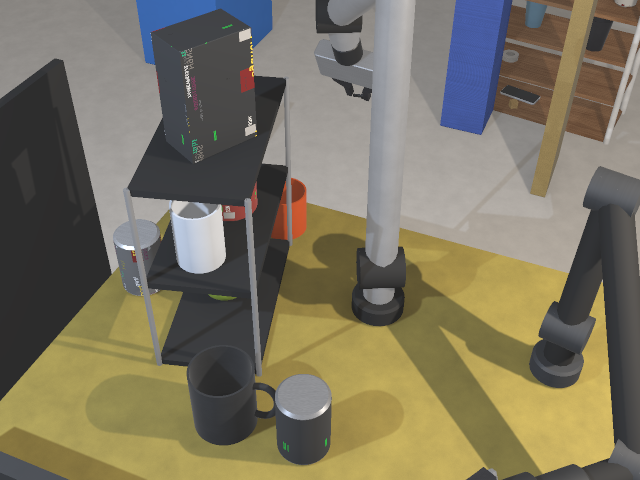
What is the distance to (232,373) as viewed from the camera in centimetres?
114.7

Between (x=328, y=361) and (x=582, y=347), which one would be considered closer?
(x=582, y=347)

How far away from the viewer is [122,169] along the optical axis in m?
2.721

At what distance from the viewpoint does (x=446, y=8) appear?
143.49 inches

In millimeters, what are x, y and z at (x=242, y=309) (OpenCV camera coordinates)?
(-124, 111, 1294)

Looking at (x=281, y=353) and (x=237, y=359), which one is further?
(x=281, y=353)

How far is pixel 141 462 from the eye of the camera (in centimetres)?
109.4

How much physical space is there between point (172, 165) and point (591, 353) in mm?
697

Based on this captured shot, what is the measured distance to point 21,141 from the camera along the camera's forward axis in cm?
150.0

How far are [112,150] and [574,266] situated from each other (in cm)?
204.0

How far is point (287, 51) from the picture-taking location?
3337 millimetres

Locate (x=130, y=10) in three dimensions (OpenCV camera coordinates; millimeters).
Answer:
(-847, -1026, 3606)

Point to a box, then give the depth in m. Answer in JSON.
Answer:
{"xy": [206, 83], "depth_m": 0.985}

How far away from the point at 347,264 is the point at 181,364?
342 mm

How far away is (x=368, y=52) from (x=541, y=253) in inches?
49.52

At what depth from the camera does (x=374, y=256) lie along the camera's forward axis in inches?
47.73

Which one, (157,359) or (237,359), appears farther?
(157,359)

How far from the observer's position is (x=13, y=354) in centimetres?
165.1
